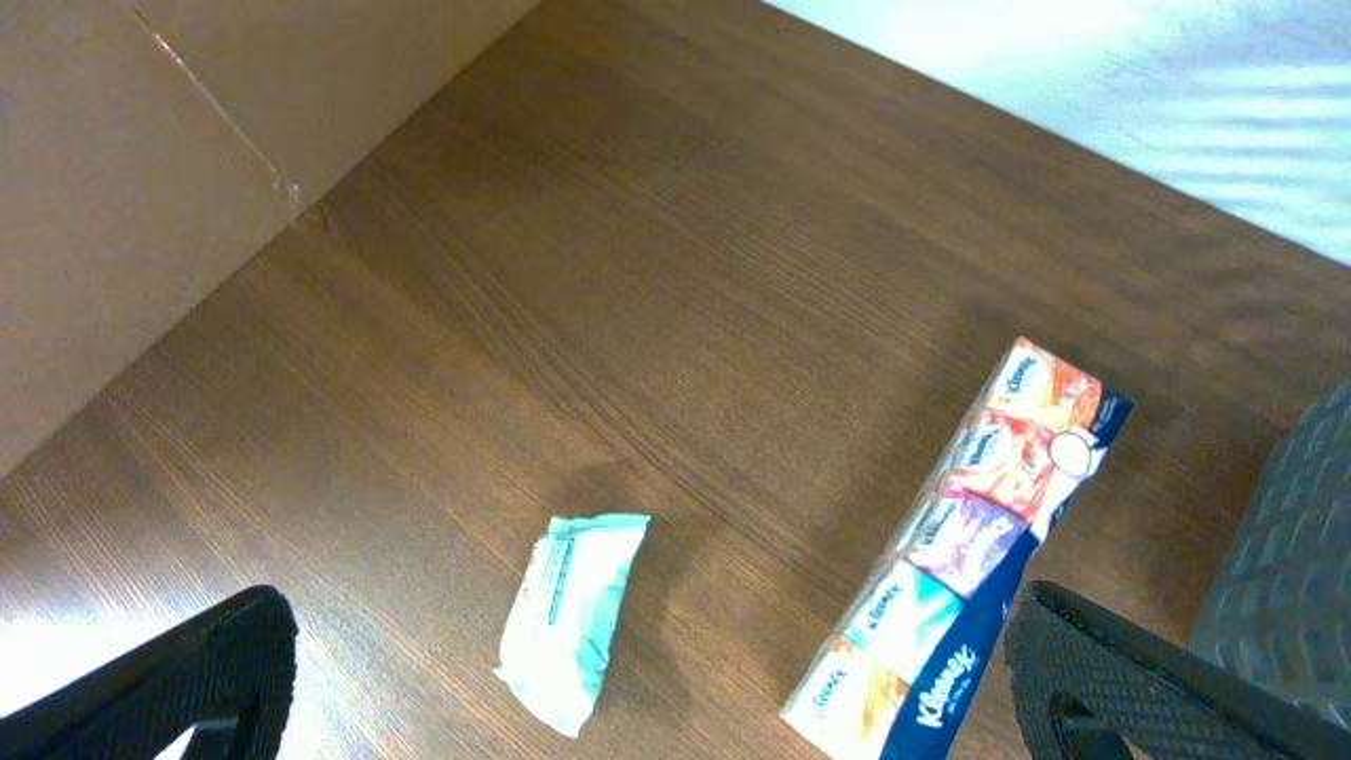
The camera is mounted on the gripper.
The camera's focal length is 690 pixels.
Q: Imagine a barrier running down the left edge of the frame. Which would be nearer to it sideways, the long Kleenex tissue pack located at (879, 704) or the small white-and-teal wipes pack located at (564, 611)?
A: The small white-and-teal wipes pack
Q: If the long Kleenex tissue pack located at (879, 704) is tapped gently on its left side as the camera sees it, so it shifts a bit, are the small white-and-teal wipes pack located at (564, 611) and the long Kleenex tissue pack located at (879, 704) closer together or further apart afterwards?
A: Further apart
